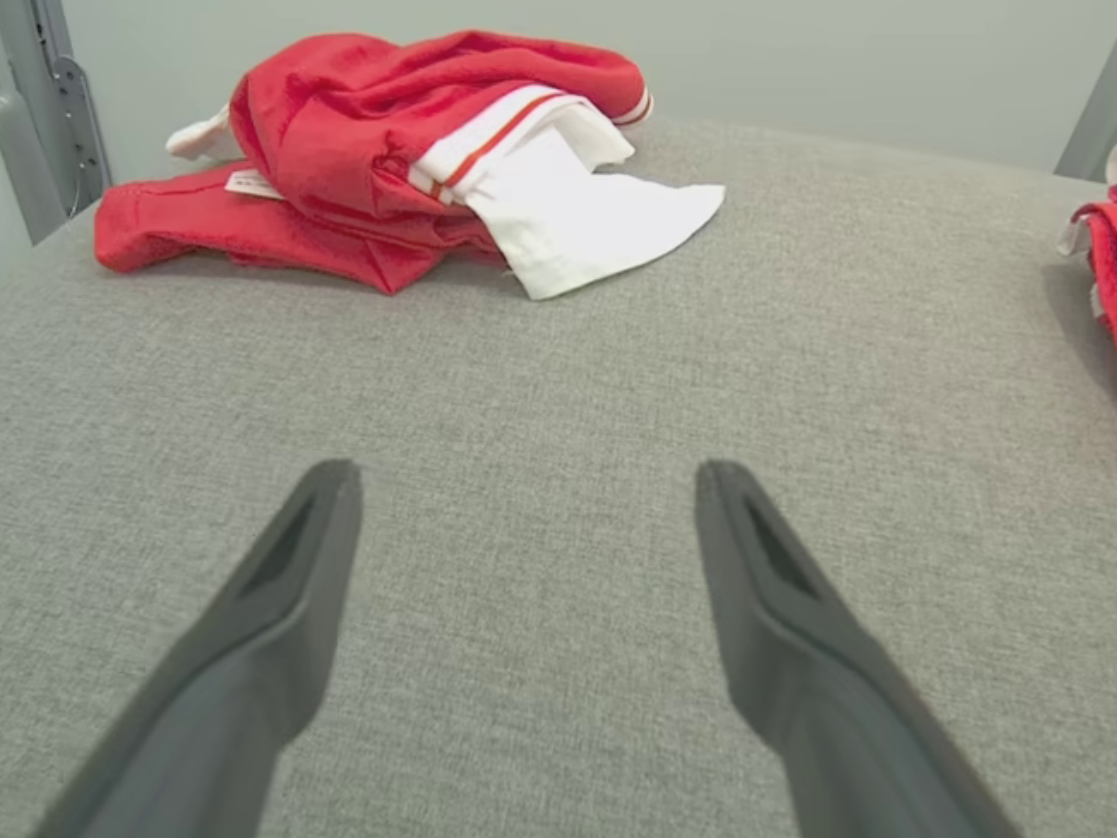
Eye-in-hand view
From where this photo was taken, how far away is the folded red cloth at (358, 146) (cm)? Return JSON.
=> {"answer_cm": 27.6}
